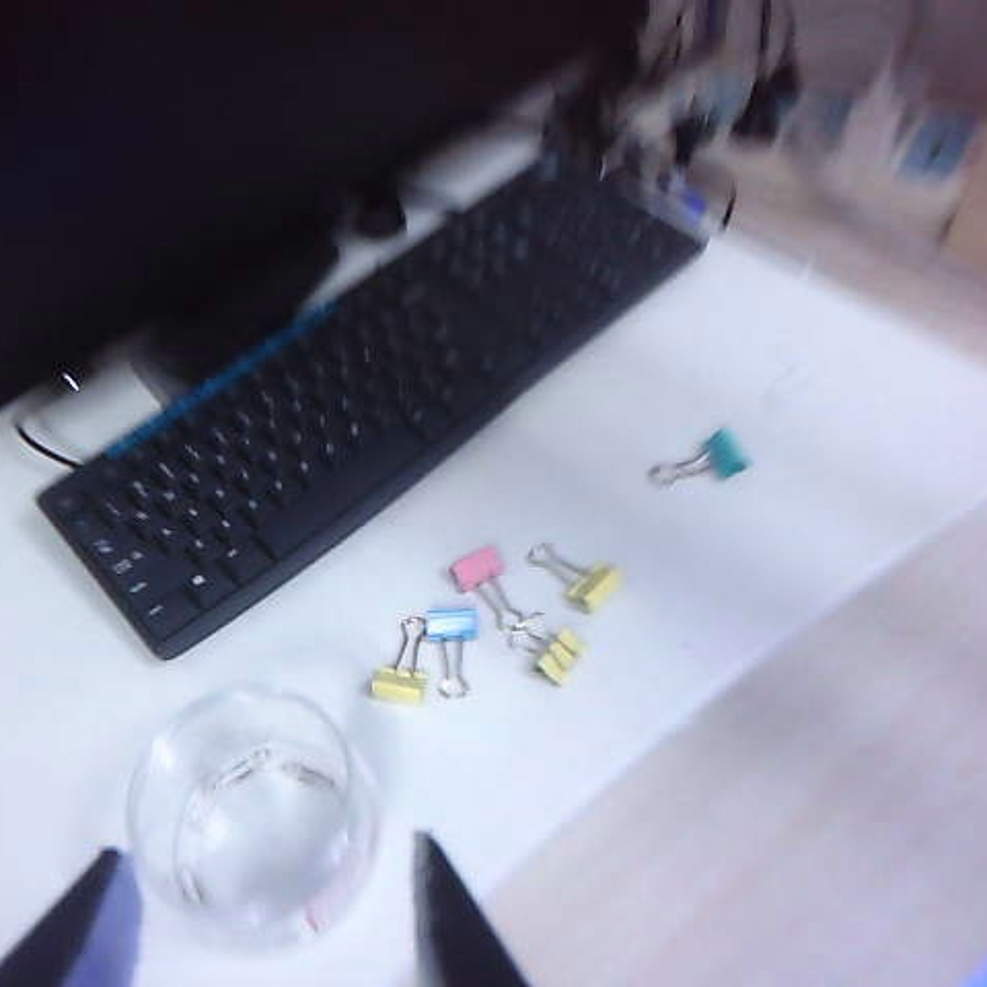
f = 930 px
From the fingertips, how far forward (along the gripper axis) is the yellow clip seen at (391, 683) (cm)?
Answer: Roughly 30 centimetres
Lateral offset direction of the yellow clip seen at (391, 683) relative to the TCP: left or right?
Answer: Right
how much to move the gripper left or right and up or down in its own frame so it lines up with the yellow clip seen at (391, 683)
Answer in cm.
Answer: 2 centimetres to the right, 23 centimetres down
